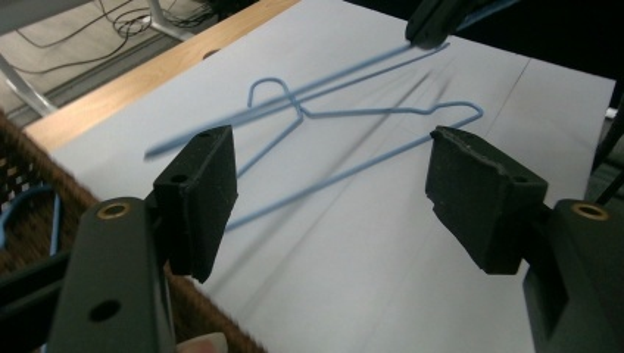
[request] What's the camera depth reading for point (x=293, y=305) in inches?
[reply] 10.0 inches
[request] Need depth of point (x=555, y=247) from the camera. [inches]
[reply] 2.7 inches
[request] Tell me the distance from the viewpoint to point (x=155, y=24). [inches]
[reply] 70.3 inches
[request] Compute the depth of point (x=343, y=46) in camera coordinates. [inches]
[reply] 19.3 inches
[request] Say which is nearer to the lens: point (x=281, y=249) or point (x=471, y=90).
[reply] Point (x=281, y=249)
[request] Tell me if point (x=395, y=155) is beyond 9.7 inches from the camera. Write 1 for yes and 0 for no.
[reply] 1
